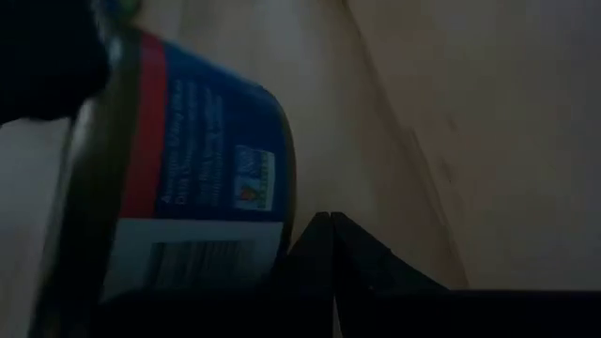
**closer to camera: the spot at <188, 227> or the spot at <434, 258>?**
The spot at <188, 227>.

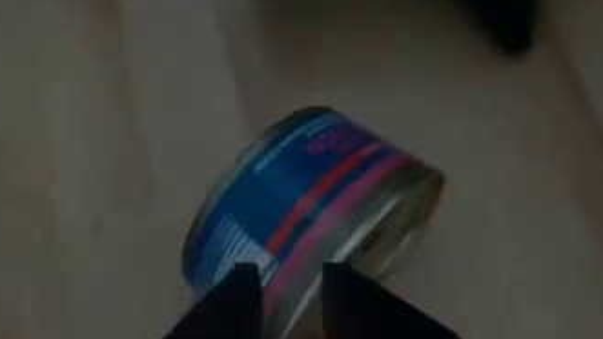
**closer to camera: the spot at <316, 254> or the spot at <190, 55>?**
The spot at <316, 254>.

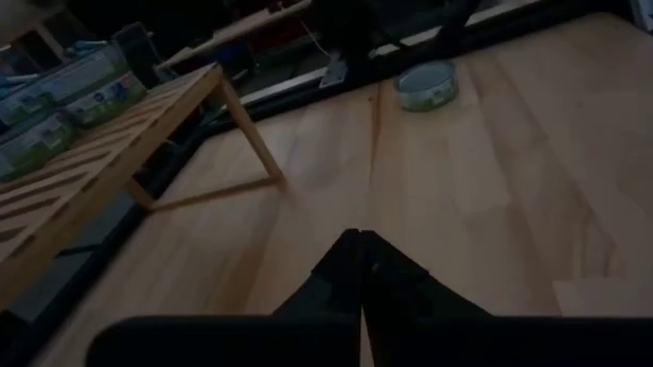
**closer to camera: the spot at <286, 105> or the spot at <614, 179>?**
The spot at <614, 179>.

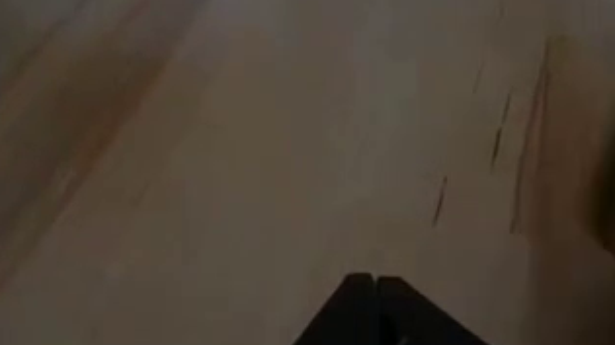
**closer to camera: the spot at <8, 90> or the spot at <166, 174>?**
The spot at <166, 174>.

